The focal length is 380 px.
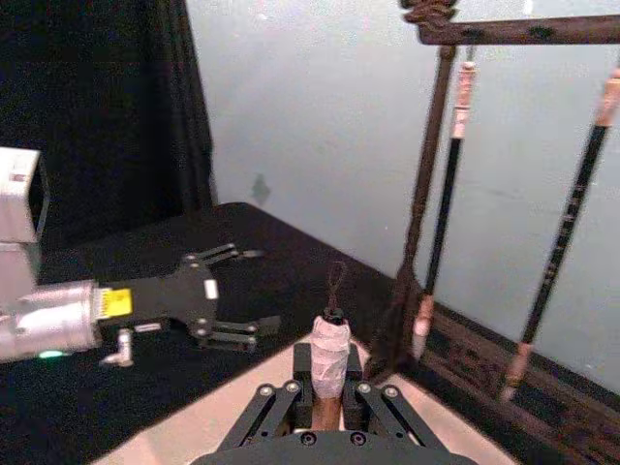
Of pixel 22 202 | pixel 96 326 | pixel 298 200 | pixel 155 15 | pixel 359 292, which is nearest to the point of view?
pixel 22 202

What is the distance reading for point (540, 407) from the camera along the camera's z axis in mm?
337

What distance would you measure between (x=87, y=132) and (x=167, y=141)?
6.58 inches

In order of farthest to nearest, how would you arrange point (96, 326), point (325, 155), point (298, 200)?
1. point (298, 200)
2. point (325, 155)
3. point (96, 326)

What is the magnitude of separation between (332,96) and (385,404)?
1.707ft

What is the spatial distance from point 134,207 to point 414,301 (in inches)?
29.00

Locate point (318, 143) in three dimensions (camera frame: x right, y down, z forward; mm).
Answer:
(17, -148, 634)

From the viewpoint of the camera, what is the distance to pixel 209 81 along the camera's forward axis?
829 mm

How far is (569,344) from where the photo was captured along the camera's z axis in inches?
16.65

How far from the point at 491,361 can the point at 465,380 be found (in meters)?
0.038

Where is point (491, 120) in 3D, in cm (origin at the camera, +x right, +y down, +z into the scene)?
(20.0, -12.2, 41.2)

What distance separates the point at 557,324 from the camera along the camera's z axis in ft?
1.396

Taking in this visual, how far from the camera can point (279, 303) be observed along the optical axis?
537 mm

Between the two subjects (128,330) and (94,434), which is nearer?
(128,330)

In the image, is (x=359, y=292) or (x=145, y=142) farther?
(x=145, y=142)

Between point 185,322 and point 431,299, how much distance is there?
0.685 feet

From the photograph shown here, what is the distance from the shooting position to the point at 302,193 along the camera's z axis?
2.327ft

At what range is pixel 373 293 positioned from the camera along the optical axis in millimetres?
559

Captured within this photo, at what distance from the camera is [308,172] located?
26.69 inches

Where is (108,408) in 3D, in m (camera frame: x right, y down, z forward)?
(-0.202, 0.179, 0.385)

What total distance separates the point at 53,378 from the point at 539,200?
56.4 centimetres

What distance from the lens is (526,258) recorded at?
430mm

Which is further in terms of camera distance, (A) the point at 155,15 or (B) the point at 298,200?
(A) the point at 155,15
